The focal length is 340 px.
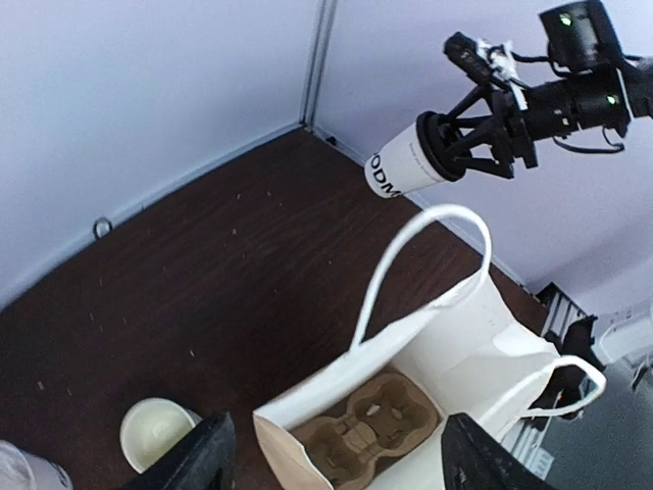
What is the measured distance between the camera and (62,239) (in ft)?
1.576

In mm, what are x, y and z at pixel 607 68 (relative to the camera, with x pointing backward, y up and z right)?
(-225, 179, 262)

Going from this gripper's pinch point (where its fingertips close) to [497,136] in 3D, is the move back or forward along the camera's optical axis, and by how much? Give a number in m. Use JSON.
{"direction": "forward", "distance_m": 0.193}

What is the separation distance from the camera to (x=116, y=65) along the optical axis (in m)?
0.388

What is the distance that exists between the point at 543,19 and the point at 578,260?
0.507 meters

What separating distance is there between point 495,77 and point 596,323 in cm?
37.3

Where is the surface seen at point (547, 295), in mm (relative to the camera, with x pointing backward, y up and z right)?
(-647, -88, 461)

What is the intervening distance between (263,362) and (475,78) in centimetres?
43.2

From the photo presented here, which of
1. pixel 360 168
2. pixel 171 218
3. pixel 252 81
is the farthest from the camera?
pixel 360 168

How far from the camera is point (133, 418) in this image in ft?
0.990

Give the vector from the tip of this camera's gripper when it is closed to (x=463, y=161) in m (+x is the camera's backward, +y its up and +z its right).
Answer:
(-0.252, 0.154, 0.138)

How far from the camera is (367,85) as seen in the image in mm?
682

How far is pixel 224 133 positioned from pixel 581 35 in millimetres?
645

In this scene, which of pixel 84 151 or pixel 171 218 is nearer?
pixel 84 151

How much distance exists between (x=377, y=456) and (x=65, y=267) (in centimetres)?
57.4

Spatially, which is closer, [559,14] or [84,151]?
[559,14]

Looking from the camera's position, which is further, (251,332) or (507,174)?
(251,332)

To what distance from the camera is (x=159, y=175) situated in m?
0.594

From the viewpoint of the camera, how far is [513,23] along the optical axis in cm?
42.1

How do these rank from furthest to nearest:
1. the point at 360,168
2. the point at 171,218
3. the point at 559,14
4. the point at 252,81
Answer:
the point at 360,168 → the point at 252,81 → the point at 171,218 → the point at 559,14

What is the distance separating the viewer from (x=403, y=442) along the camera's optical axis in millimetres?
412

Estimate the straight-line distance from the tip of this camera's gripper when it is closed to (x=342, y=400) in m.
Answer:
0.376

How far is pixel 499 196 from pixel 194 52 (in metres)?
0.629

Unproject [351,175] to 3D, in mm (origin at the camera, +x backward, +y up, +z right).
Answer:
(-720, 171, 34)

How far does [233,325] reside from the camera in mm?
477

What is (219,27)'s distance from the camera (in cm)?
48.0

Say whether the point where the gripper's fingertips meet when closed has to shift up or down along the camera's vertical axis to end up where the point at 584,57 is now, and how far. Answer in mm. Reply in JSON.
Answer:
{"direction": "up", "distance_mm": 234}
